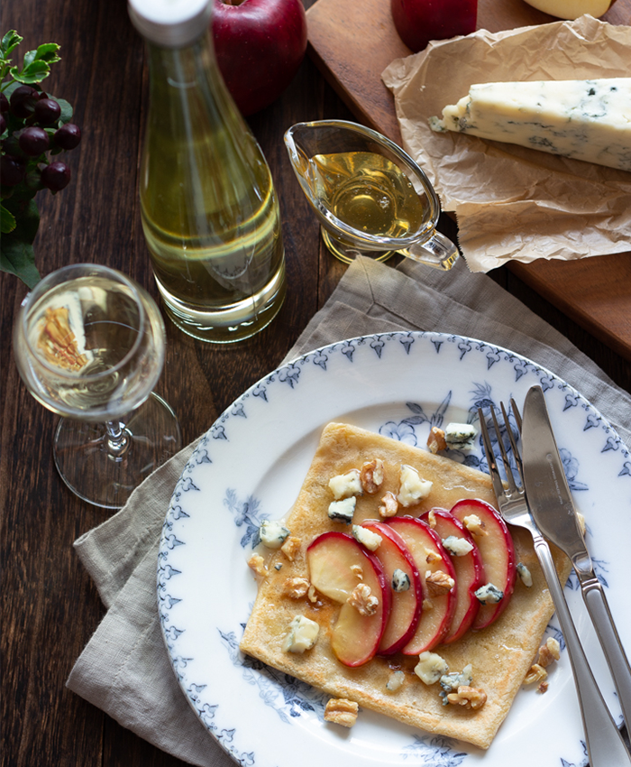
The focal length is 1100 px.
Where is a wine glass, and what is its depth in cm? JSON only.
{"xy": [98, 379], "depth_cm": 49.0}
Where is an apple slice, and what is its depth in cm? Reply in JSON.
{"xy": [433, 563], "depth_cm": 54.4}
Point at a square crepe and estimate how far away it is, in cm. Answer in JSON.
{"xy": [370, 680], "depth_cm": 54.2}
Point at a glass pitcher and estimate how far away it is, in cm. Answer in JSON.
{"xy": [368, 194], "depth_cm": 63.6}
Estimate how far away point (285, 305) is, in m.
0.63
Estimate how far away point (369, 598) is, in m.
0.54
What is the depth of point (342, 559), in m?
0.55
